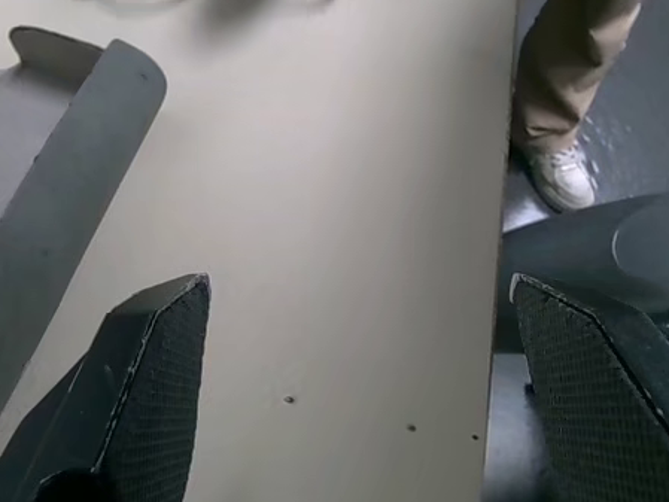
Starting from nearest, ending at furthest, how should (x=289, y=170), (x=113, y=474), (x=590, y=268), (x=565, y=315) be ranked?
(x=113, y=474) < (x=565, y=315) < (x=289, y=170) < (x=590, y=268)

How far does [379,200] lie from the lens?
0.684ft

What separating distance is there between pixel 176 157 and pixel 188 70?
0.043 metres

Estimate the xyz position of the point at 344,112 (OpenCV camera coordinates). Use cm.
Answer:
(0.4, -5.4, 22.7)

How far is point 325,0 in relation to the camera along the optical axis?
10.16 inches

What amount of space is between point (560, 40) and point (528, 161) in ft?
0.856

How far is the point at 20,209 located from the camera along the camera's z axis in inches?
6.18

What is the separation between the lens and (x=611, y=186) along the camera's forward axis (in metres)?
1.065

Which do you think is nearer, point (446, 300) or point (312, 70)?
point (446, 300)

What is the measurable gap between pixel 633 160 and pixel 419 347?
107.4 centimetres

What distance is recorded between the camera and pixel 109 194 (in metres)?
0.189

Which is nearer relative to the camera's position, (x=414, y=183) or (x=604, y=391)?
(x=604, y=391)

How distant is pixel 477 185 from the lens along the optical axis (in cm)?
21.5

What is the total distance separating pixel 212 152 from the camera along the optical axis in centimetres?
21.2

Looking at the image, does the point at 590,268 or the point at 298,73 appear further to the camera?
the point at 590,268

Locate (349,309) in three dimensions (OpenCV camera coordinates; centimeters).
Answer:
(0.4, 1.8, 18.6)

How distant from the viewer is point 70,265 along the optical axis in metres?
0.174

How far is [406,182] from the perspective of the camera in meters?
0.213

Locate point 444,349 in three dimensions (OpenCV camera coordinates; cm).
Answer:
(3.3, 3.0, 18.2)

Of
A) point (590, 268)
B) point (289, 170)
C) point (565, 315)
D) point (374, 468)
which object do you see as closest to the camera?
point (565, 315)

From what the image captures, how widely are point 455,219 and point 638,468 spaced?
0.144 meters

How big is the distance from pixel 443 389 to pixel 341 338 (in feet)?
0.109

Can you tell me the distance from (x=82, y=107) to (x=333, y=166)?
86 millimetres
